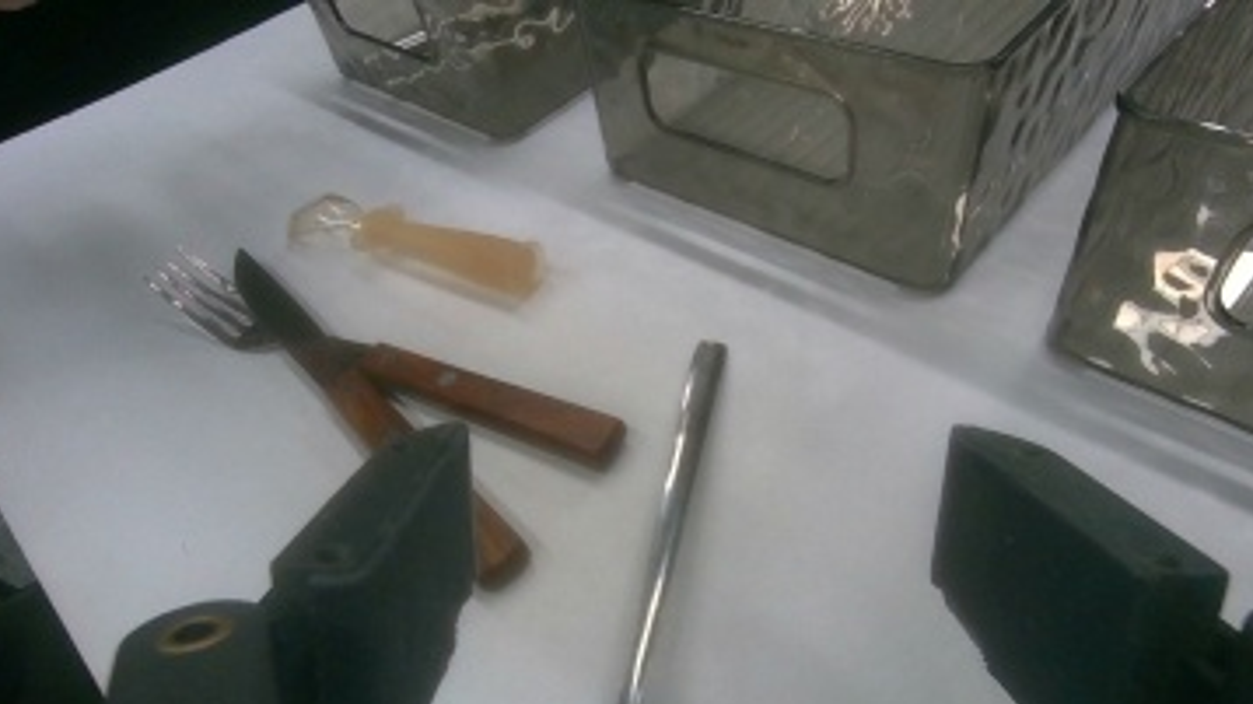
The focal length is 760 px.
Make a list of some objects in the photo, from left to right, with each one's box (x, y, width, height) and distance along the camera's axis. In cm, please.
1. gray plastic basket: [308, 0, 280, 140]; 32.2 cm
2. wooden handle fork: [357, 343, 269, 126]; 21.7 cm
3. gray plastic basket: [581, 0, 623, 291]; 21.4 cm

